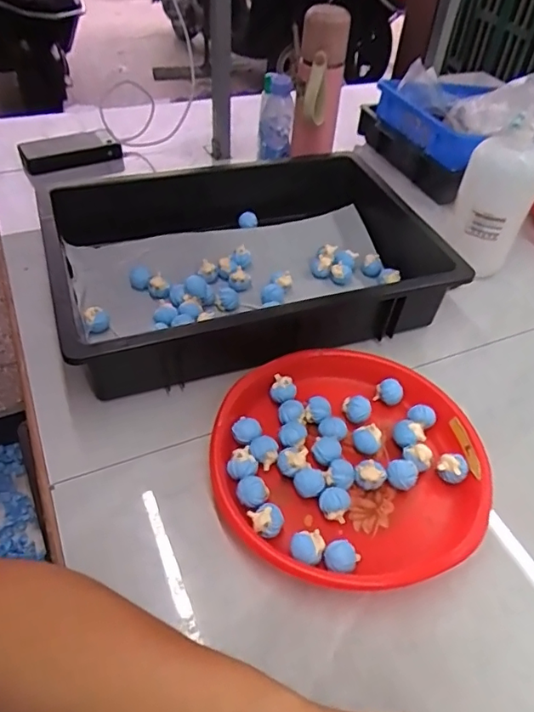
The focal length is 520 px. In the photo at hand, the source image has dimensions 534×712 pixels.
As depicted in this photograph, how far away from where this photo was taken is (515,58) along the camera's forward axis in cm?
210.3

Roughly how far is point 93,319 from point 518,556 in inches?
19.06

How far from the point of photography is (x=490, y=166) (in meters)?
0.649

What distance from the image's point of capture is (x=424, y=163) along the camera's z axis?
0.859 meters

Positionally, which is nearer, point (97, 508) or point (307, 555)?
point (307, 555)

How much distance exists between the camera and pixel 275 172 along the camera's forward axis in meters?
0.760

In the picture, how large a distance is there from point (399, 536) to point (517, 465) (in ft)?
0.513

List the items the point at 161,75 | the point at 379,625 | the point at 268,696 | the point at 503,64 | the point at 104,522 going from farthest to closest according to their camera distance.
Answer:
the point at 503,64, the point at 161,75, the point at 104,522, the point at 379,625, the point at 268,696

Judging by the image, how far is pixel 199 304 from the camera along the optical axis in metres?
0.622

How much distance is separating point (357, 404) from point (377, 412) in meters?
0.037

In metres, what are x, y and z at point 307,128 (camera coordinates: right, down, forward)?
(0.058, -0.328, 0.752)

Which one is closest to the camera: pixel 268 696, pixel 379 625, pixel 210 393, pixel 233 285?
pixel 268 696

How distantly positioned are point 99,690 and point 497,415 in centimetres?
45.3

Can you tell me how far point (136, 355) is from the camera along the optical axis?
1.609ft

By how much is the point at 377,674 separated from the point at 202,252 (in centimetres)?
51.2

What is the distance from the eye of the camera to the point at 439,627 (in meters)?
0.411

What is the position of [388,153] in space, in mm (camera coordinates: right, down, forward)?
(220, -368, 947)

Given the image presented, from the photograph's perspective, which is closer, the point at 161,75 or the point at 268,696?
the point at 268,696

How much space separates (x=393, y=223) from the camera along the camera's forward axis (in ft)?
2.392

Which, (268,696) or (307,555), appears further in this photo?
(307,555)

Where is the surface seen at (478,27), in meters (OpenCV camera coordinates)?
(0.883, -1.374, 2.183)

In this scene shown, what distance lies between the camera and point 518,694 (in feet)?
1.262

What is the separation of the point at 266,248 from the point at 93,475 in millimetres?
411
